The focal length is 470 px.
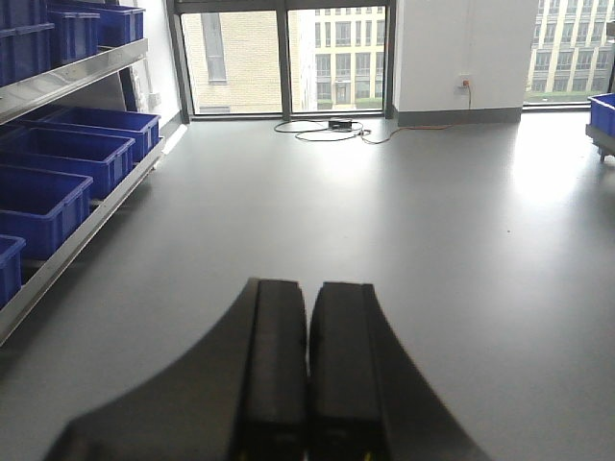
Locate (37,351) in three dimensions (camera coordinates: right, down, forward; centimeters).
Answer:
(-78.0, 43.0, 142.0)

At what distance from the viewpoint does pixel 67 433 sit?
0.073m

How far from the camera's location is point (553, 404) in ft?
3.890

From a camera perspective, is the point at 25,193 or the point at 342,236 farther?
the point at 342,236

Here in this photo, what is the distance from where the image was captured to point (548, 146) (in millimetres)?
2919

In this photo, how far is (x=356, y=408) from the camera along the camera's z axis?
0.083 m

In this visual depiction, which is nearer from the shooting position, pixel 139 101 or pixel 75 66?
pixel 75 66

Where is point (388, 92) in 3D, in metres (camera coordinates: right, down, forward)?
(0.697, -0.894, 3.646)

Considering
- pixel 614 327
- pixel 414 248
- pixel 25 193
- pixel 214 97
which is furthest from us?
pixel 214 97

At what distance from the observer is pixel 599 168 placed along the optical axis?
2572mm

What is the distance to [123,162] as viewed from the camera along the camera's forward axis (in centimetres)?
206.8

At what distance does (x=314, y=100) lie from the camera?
3809 millimetres

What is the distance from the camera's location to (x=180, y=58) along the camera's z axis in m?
3.663

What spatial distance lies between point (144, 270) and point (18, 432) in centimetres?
73.8

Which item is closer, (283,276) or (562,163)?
(283,276)

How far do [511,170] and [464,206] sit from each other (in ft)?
1.892

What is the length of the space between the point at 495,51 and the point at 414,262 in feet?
7.008

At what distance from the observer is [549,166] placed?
263.5 centimetres

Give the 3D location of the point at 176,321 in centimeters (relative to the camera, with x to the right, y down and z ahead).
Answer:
(-39.5, 36.6, 153.3)

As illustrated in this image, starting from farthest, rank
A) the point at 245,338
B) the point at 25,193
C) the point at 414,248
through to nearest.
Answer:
1. the point at 414,248
2. the point at 25,193
3. the point at 245,338

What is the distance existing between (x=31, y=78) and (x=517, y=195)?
209.6 centimetres

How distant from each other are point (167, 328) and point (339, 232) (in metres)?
0.852

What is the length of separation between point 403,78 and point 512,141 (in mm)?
857
